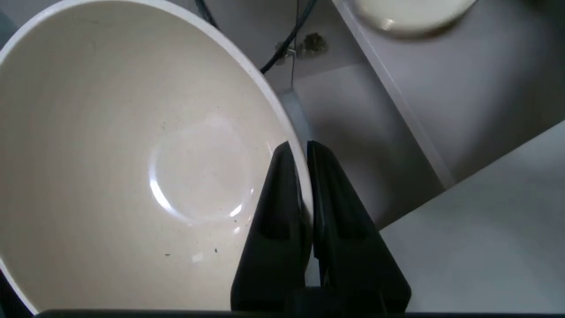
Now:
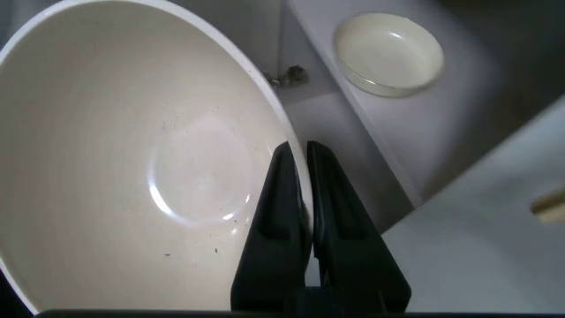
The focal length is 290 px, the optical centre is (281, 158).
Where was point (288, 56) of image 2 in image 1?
[306, 23]
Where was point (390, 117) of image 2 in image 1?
[420, 90]
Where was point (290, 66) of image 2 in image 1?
[308, 34]
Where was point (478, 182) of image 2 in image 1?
[537, 165]
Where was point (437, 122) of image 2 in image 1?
[474, 96]
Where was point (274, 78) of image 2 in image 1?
[291, 47]
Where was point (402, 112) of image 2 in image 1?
[434, 84]
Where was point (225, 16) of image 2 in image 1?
out of view
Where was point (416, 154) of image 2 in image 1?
[448, 131]
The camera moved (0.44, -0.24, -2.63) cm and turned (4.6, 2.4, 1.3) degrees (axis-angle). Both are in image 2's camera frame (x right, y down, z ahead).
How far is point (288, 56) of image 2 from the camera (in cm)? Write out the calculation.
Same point in image 1: (306, 23)
Lens distortion: small
Corrected for the turn = (306, 23) rotated by (-4.6, -2.4, -1.3) degrees = (290, 50)
Shift in y = 50 − 56 = -6 px, too small to triangulate
Depth by eye ≈ 55.2 cm
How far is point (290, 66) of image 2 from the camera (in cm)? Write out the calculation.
Same point in image 1: (308, 34)
Lens distortion: small
Corrected for the turn = (308, 34) rotated by (-4.6, -2.4, -1.3) degrees = (293, 61)
Shift in y = 61 − 66 = -5 px, too small to triangulate
Depth by eye ≈ 57.4 cm
